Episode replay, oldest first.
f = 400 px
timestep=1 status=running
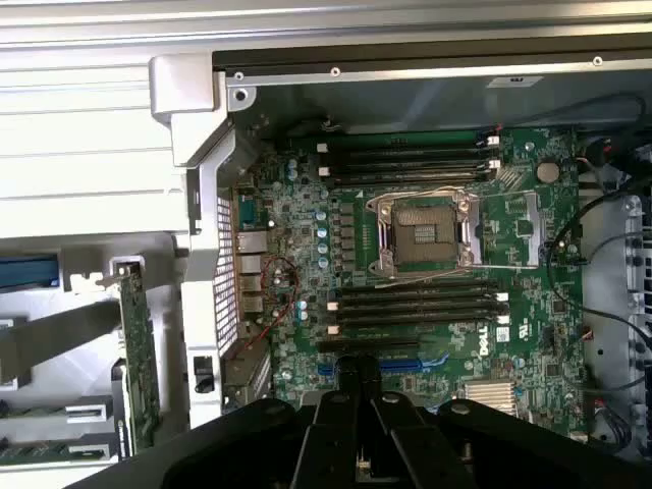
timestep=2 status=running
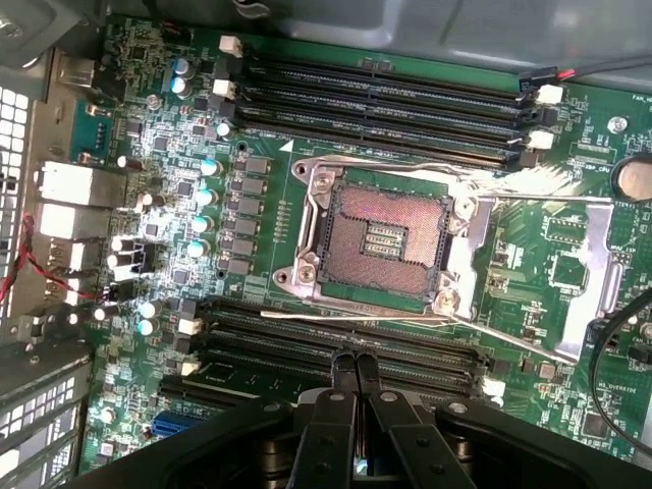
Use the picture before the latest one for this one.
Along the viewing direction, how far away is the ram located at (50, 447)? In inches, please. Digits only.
14.3
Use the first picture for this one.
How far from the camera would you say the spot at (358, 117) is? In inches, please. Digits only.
11.9
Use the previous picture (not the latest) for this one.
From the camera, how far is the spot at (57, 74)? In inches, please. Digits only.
14.7
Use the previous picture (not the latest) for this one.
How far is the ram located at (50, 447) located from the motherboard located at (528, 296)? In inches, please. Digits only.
18.0
